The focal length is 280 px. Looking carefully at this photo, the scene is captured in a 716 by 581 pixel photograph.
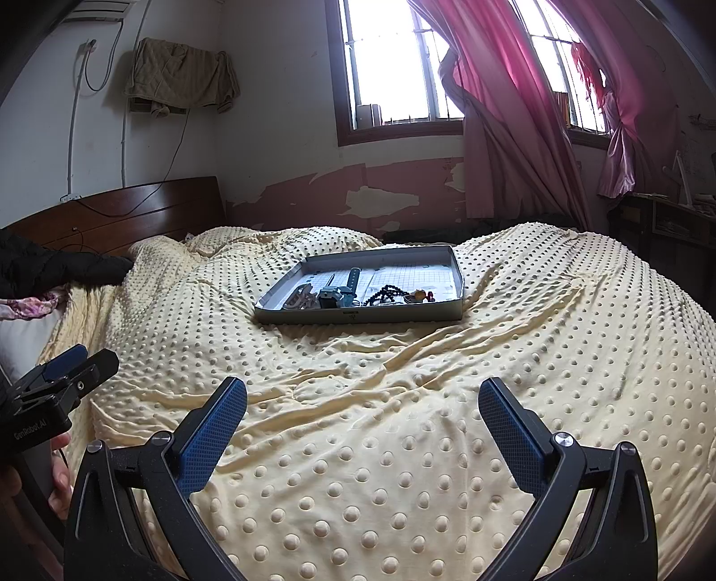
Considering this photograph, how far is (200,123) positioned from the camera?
126.8 cm

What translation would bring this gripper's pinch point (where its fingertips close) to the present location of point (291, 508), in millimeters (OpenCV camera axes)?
(-46, 99, 10)

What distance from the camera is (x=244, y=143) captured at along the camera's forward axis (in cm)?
140.8

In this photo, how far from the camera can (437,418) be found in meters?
0.208

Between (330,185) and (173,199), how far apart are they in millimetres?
897

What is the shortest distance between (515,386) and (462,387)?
56mm

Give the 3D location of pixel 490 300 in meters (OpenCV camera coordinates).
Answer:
(0.208, -0.003, 0.404)

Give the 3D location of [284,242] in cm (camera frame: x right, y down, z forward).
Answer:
(-23.4, -18.5, 82.3)

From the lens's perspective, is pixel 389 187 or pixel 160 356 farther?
pixel 389 187

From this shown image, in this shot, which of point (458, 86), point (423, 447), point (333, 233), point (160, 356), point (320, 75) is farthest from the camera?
point (320, 75)

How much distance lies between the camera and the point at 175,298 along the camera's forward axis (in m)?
0.475

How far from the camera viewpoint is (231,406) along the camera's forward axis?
0.096 meters

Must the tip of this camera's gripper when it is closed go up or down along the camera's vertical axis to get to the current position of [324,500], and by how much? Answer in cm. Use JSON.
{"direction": "down", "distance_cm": 9.5}

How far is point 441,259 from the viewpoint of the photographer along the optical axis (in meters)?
0.566

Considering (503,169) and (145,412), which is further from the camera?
(503,169)

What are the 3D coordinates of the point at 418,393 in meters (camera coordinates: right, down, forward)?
(0.056, 0.087, 0.248)

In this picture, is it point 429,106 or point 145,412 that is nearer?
point 145,412

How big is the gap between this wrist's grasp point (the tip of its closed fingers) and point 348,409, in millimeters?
124

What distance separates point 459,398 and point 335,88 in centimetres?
154.9

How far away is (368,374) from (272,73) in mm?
1803

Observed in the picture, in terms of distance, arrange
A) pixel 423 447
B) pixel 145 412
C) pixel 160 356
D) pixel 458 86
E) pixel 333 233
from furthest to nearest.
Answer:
1. pixel 458 86
2. pixel 333 233
3. pixel 160 356
4. pixel 145 412
5. pixel 423 447

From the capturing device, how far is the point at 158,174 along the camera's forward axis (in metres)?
1.096

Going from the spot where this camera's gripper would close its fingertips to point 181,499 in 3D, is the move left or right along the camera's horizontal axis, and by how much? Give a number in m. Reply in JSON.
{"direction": "left", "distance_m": 0.043}

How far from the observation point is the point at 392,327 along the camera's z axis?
38.6 centimetres

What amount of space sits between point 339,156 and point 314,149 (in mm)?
157

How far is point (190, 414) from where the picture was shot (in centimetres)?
7.8

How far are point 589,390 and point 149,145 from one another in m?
1.856
